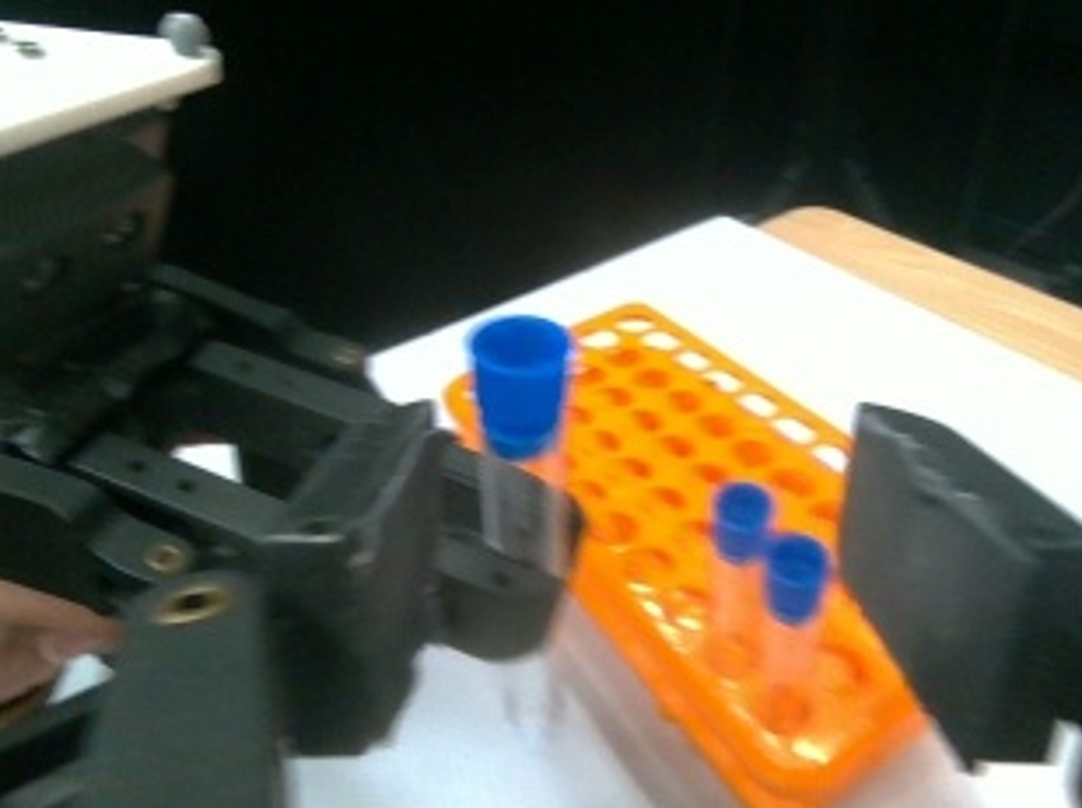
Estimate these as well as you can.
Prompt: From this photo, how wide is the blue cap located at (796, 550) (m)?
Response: 0.013 metres

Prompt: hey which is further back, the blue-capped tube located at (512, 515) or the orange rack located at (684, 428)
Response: the orange rack

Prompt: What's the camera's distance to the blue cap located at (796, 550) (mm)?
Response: 183 millimetres

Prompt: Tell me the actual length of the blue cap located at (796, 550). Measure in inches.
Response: 0.8 inches

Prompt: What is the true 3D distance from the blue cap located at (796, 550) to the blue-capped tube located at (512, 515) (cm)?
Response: 7.8 centimetres

